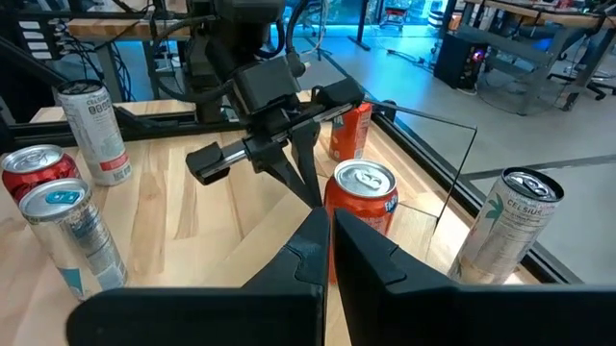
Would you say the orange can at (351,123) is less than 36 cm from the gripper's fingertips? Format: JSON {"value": false}
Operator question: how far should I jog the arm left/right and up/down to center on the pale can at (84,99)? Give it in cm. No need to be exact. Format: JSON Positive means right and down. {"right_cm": -30, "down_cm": 0}
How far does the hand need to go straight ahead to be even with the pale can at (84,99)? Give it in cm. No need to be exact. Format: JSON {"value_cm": 32}
